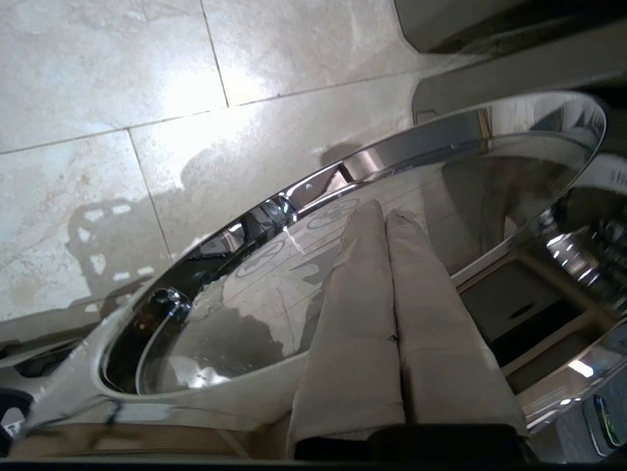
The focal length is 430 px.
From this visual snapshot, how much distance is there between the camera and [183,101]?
0.904 m

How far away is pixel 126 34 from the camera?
34.47 inches

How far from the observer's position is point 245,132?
3.025 ft

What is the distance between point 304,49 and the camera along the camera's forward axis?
2.914ft

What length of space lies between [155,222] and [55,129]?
0.879ft

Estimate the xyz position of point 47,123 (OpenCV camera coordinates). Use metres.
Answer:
(-0.543, -0.228, 0.909)

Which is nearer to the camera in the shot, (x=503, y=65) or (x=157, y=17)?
(x=503, y=65)

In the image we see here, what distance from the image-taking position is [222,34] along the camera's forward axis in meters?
0.876

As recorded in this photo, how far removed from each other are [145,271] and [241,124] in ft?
1.284

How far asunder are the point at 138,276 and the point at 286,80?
54.1 centimetres

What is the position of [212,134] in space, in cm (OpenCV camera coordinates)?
(-21.2, -21.4, 92.1)

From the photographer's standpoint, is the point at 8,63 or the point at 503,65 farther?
the point at 8,63

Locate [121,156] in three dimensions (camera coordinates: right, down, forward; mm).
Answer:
(-404, -166, 929)

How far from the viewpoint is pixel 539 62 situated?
48.3 centimetres

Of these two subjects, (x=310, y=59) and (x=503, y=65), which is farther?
(x=310, y=59)

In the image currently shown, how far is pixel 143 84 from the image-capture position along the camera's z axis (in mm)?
897

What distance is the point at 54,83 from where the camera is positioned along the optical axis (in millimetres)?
892

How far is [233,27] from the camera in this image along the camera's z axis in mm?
873

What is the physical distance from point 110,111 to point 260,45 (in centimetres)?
33.8

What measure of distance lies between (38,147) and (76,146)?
76mm

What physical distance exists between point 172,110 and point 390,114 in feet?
1.519
